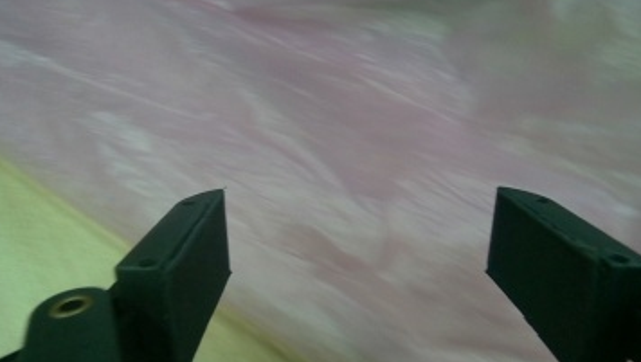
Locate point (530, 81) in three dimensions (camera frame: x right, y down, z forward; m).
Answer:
(0.117, -0.055, 0.216)

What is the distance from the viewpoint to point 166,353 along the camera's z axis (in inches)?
2.59

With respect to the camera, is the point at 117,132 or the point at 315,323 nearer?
the point at 315,323

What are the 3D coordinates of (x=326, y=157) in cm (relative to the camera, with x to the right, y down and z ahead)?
(0.3, -1.0, 17.2)

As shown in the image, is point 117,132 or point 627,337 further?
point 117,132

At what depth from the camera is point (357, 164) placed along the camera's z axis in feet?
0.56

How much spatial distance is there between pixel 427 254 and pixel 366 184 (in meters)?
0.04

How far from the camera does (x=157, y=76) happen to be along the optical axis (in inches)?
7.73

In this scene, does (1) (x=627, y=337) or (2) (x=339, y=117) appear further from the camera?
(2) (x=339, y=117)

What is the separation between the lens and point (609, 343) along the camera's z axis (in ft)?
0.22

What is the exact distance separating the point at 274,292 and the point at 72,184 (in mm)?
92

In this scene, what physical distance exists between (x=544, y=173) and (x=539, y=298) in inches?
4.53

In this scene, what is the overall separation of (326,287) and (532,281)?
0.07 meters

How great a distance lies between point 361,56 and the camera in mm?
218

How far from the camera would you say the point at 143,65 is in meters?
0.20

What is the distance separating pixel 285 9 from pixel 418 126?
11.8 cm

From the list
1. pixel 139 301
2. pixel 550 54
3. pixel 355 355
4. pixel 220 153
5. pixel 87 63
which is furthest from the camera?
pixel 550 54

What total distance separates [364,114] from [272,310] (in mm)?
104

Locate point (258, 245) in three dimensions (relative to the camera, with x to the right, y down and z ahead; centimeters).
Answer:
(-2.3, 2.4, 14.4)

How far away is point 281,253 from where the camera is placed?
143 mm

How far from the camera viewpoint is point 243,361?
120 millimetres

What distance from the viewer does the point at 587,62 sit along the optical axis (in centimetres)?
23.3

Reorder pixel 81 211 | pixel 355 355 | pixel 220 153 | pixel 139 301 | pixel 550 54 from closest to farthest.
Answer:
1. pixel 139 301
2. pixel 355 355
3. pixel 81 211
4. pixel 220 153
5. pixel 550 54
